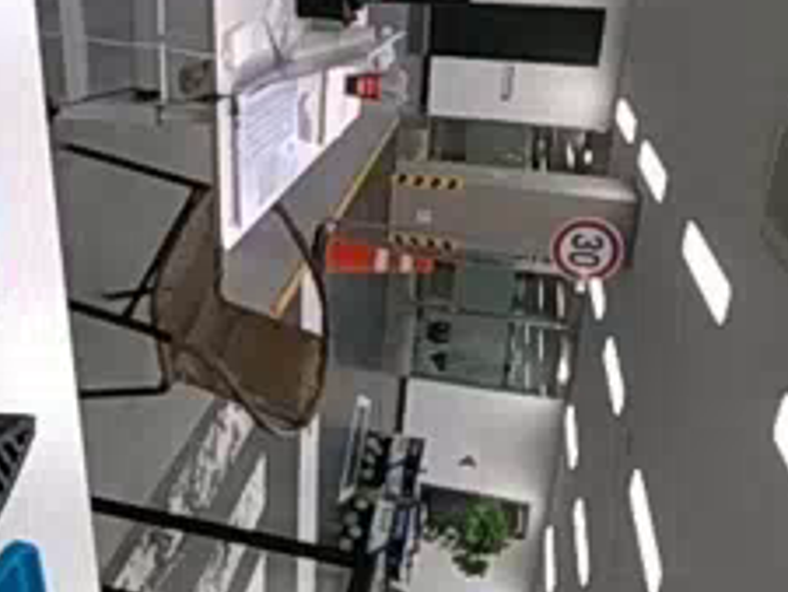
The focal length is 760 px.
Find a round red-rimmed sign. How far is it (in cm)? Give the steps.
Position in the image: (586, 239)
Endpoints: (555, 248), (625, 248)
Span in pixels = 625 - 555 = 70 px
Actual span ≈ 44.1 cm
Depth = focal length × actual span / span in pixels = 760 × 44.1 / 70 = 478.8 cm
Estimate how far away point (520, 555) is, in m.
8.791
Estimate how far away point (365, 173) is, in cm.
709.7
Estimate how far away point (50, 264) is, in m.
0.668
